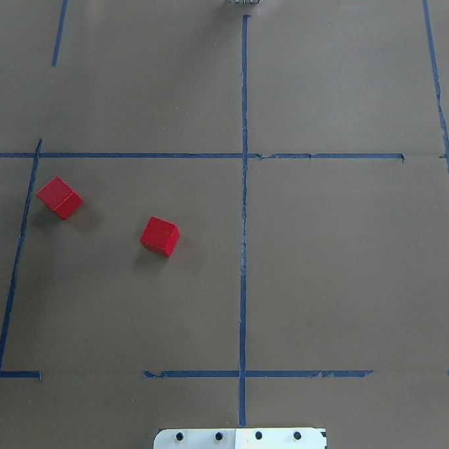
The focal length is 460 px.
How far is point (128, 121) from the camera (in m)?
0.924
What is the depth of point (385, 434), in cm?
72.7
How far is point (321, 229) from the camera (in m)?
0.846
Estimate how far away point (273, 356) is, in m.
0.765
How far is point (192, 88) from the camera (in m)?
0.950
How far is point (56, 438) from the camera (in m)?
0.717
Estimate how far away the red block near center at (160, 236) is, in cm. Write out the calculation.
Endpoints: (144, 228), (176, 244)
Actual size ≈ 6.2 cm
Size in the image = √((176 - 144)² + (244 - 228)²) = 36 px
Distance from the camera = focal length × actual size / size in the image = 460 × 6.2 / 36 = 79.2 cm
